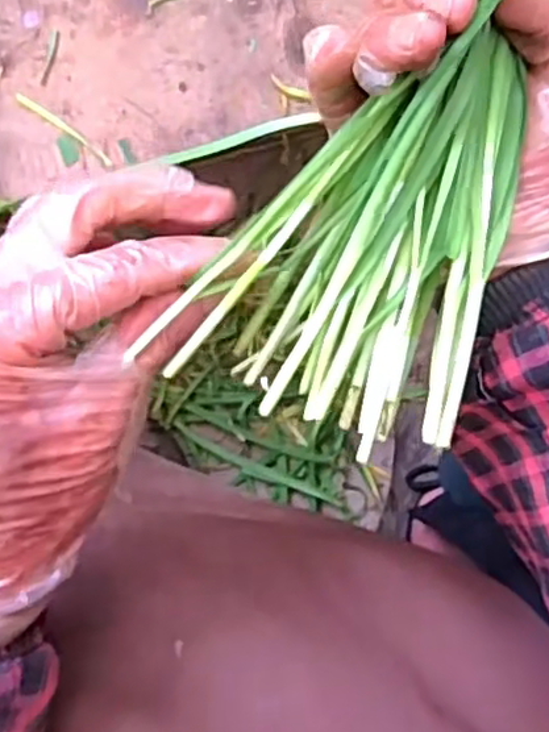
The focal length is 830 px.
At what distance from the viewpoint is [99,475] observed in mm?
264

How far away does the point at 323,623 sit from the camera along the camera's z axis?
37.6cm

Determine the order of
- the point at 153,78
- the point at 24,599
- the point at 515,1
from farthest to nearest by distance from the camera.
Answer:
the point at 153,78, the point at 24,599, the point at 515,1

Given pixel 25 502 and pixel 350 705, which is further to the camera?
pixel 350 705

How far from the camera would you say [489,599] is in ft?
1.38

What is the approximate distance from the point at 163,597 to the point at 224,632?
0.03 m

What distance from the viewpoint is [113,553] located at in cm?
37.6

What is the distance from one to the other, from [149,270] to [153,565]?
167 mm

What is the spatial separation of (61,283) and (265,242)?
0.06 m

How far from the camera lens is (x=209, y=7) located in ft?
1.51

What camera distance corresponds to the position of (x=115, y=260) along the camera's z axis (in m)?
0.25

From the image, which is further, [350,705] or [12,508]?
[350,705]

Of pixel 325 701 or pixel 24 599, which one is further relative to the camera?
pixel 325 701

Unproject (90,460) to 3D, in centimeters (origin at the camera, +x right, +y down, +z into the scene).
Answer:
(-5.4, 2.6, 26.0)

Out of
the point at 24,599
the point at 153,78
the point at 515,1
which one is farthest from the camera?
the point at 153,78

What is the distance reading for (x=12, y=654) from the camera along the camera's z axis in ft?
0.90

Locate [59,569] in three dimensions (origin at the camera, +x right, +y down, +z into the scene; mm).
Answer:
(-64, 59, 272)

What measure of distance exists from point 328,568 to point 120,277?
0.676 feet

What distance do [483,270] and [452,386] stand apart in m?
0.04

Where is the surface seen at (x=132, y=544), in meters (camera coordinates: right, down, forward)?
(-0.059, 0.073, 0.382)

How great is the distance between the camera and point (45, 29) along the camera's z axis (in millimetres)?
464

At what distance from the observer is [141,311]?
26.5 cm

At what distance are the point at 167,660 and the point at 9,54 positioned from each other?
1.081 feet
